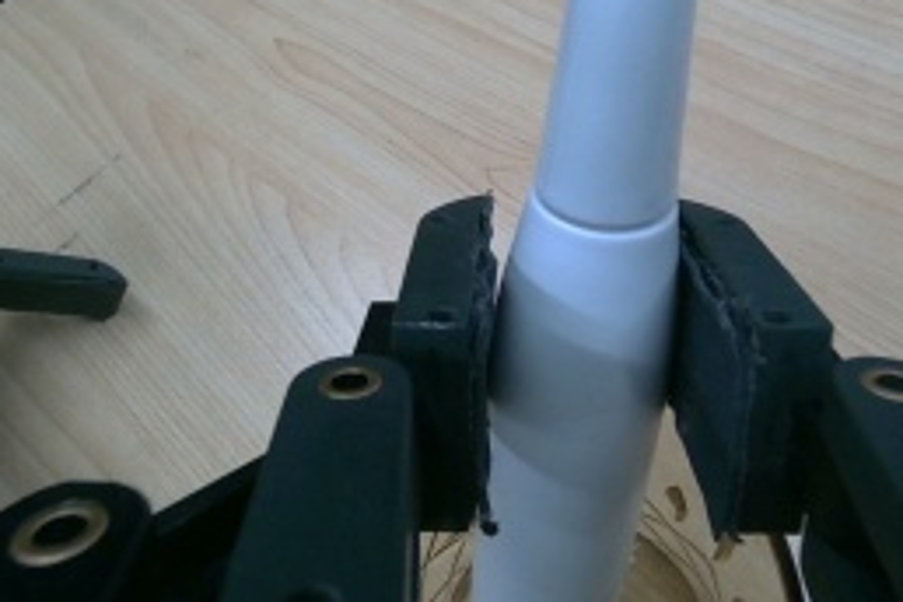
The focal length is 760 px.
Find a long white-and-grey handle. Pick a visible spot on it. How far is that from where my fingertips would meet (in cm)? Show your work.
Where the fingertips would meet: at (569, 271), depth ≈ 11.2 cm
Long white-and-grey handle: at (607, 176), depth ≈ 8.2 cm
Forward = object depth - fingertip depth = 8.2 - 11.2 = -3.0 cm
Right of the fingertips ≈ 0.2 cm
Down from the fingertips ≈ -1.2 cm
Straight-line distance = √(forward² + right² + down²) = √((-3.0)² + 0.2² + (-1.2)²) = 3.2 cm
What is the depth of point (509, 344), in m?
0.092
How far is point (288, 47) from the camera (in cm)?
31.9
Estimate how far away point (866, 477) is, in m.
0.062
